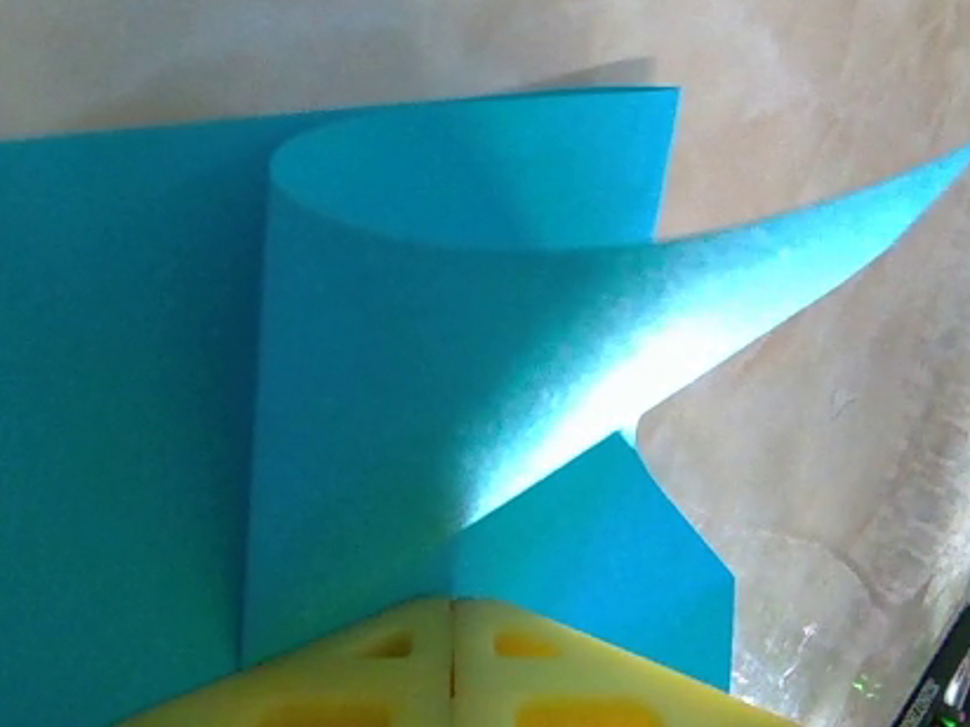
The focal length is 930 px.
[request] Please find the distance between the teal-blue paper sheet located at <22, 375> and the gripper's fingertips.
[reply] About 5.6 centimetres.
